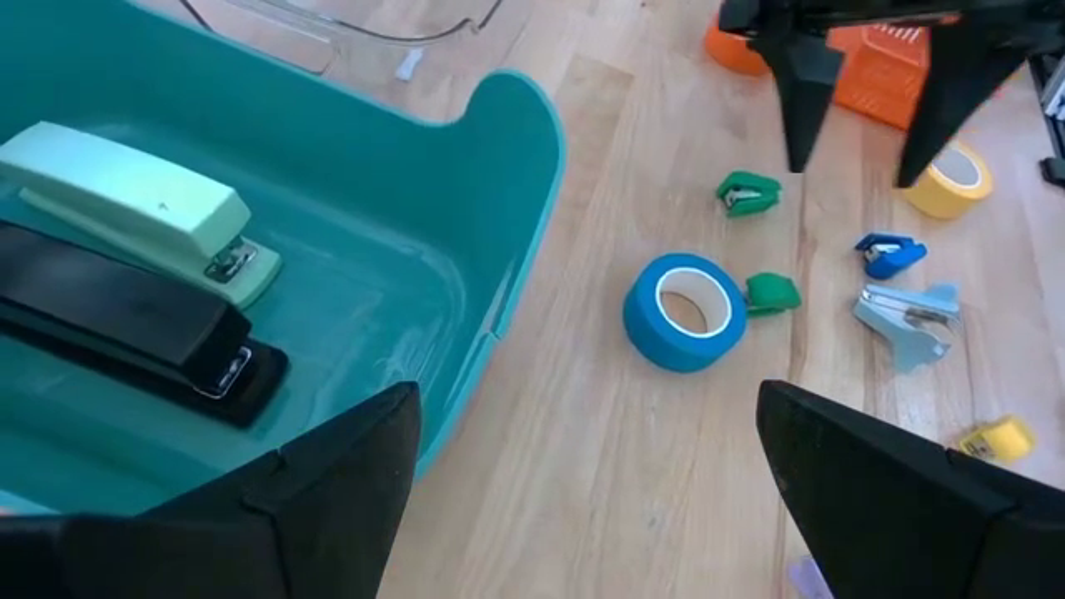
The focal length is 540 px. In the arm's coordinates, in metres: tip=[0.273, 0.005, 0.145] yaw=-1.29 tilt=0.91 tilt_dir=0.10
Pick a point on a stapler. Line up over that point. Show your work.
Stapler: pixel (896, 313)
Going straight down, the gripper lands at: (485, 520)
Error right in the picture ≈ 0.236 m
Error up in the picture ≈ 0.121 m
Picture right, in the arm's axes = (cos(yaw), sin(yaw)) = (cos(-1.29), sin(-1.29)) = (0.277, -0.961)
Picture up, in the arm's axes = (-sin(yaw), cos(yaw)) = (0.961, 0.277)
Move = error right · picture right + error up · picture up = 0.236 · (0.277, -0.961) + 0.121 · (0.961, 0.277) = (0.182, -0.193) m
Goal = tip + move = (0.273, 0.005) + (0.182, -0.193) = (0.455, -0.188) m
Distance to move = √(0.182² + (-0.193)²) = 0.265 m
Lined up before the move (within 0.02 m)? 0.265 ≥ 0.02, so no
